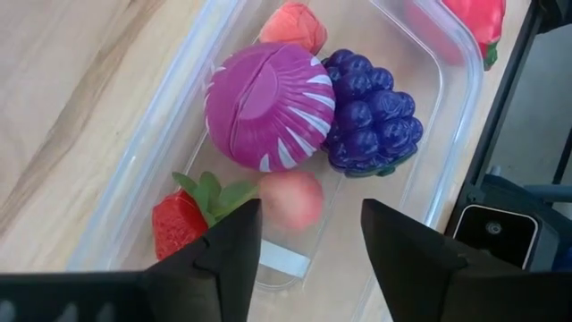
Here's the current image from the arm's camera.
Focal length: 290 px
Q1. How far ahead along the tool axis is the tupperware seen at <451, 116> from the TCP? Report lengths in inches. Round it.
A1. About 4 in along the axis.

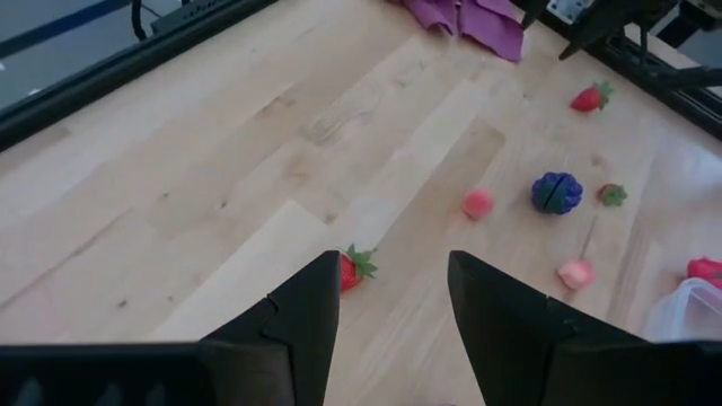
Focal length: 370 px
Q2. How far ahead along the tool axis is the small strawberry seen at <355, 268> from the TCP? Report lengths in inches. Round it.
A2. About 7 in along the axis.

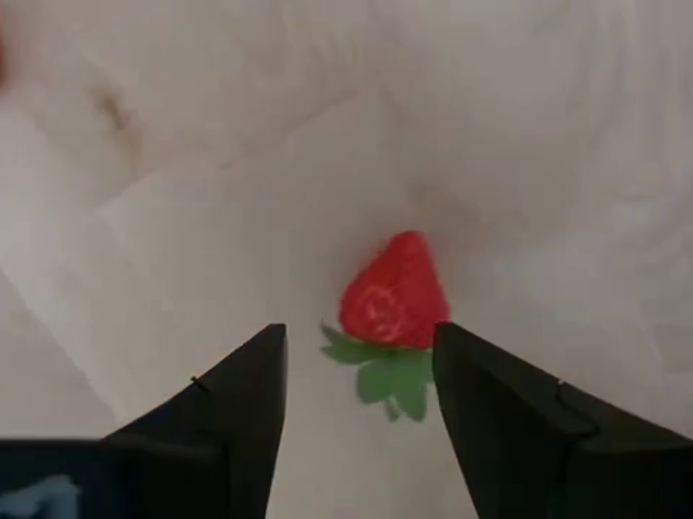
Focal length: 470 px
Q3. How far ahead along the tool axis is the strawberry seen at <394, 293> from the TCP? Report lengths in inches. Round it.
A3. About 1 in along the axis.

